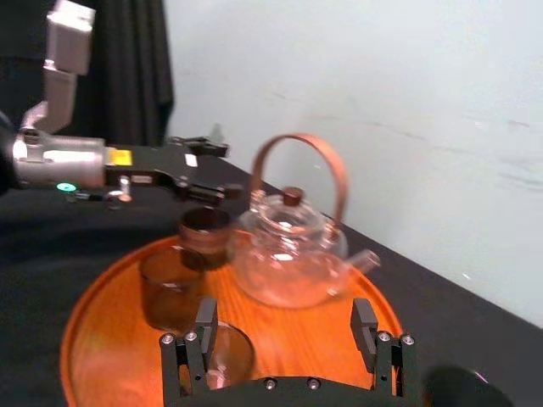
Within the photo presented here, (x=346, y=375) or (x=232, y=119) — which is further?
(x=232, y=119)

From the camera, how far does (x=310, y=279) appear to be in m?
0.359

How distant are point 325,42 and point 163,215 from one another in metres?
0.398

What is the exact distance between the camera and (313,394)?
11.8 cm

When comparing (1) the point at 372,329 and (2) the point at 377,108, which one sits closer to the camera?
(1) the point at 372,329

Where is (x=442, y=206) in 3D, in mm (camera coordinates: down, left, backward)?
(-3, -238, -468)

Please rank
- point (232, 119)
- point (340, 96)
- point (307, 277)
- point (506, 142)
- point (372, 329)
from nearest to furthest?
point (372, 329), point (307, 277), point (506, 142), point (340, 96), point (232, 119)

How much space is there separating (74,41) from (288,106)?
442 mm

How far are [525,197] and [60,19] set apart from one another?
0.497 m

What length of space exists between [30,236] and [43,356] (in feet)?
0.767

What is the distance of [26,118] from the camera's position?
31.3 cm

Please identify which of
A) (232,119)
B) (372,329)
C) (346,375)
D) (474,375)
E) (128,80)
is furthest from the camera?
(128,80)

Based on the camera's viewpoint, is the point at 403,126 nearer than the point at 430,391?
No

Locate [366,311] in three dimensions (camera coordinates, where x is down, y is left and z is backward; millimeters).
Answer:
(51, -46, -166)

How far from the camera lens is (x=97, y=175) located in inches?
13.81

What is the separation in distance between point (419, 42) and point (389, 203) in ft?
0.764

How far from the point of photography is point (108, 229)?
0.499 meters

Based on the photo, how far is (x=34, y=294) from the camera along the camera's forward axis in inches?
14.33

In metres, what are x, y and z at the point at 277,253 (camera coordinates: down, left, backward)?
(0.049, -0.005, -0.361)

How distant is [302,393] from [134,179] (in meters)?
0.316

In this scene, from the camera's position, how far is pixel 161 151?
395mm

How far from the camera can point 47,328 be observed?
32.4 centimetres

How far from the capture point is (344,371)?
310 mm
